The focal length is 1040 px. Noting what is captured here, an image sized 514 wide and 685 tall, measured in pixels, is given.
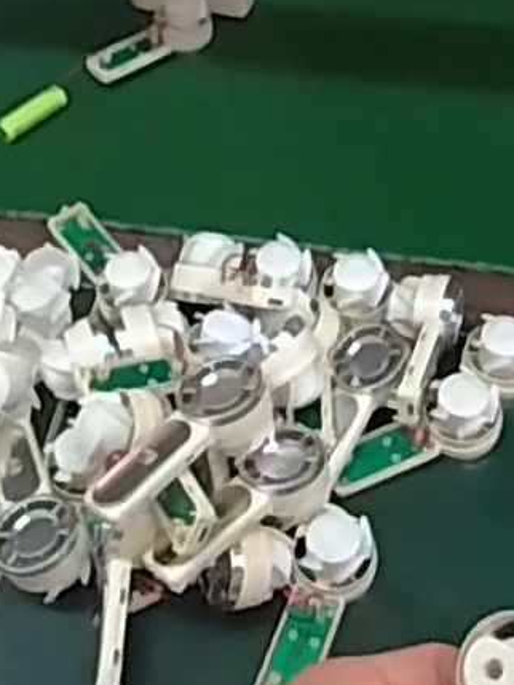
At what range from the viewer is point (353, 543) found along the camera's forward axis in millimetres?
460

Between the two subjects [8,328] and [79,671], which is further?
[8,328]

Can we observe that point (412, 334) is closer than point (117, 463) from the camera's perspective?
No

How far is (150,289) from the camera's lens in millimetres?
554

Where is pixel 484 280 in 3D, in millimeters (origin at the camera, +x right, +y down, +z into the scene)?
(129, -35, 584)

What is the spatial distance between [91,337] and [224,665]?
17.4 cm

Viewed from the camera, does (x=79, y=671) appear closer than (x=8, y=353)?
Yes

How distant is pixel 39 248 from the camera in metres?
0.589

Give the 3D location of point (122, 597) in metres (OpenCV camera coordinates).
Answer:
(-0.058, 0.110, 0.453)

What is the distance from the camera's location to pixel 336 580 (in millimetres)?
463

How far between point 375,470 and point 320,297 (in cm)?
10.2

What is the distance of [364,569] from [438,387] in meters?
0.097

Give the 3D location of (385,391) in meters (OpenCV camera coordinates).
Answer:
(0.062, 0.024, 0.502)

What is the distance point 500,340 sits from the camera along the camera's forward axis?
519 mm

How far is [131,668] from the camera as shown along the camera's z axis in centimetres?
46.4

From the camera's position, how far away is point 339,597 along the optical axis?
0.467 meters

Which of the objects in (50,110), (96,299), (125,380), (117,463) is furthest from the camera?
(50,110)

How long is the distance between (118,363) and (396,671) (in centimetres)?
22.7

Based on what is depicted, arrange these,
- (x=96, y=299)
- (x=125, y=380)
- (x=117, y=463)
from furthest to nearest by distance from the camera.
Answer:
(x=96, y=299) > (x=125, y=380) > (x=117, y=463)

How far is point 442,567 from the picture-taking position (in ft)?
1.736

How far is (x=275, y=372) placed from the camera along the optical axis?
47.8 centimetres

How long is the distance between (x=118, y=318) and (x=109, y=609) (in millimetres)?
153

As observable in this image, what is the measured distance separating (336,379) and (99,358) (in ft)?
0.386
